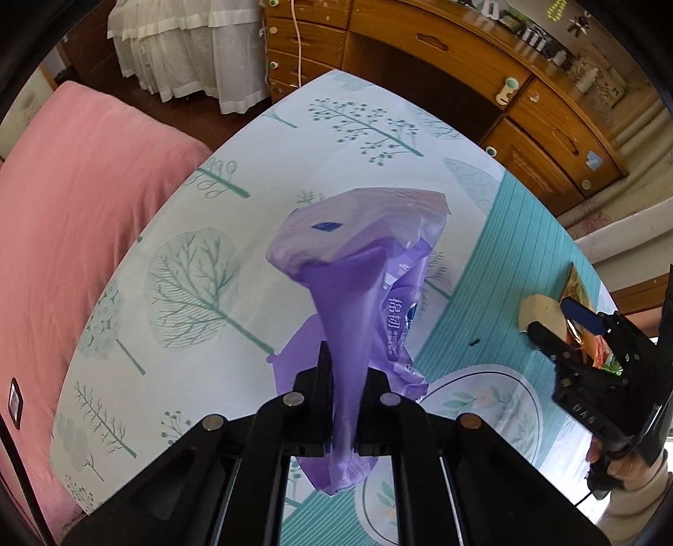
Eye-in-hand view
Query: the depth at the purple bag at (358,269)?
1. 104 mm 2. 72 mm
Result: 2.
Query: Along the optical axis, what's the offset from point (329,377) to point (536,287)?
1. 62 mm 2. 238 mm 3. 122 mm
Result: 3.
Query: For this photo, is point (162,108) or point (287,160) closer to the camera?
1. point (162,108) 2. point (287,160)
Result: 2.
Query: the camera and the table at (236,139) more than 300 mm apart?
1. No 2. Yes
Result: 1.
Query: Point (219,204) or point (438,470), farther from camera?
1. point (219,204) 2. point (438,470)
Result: 1.
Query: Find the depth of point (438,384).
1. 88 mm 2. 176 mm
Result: 2.
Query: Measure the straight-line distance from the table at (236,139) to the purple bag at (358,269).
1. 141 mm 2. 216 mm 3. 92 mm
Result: 2.
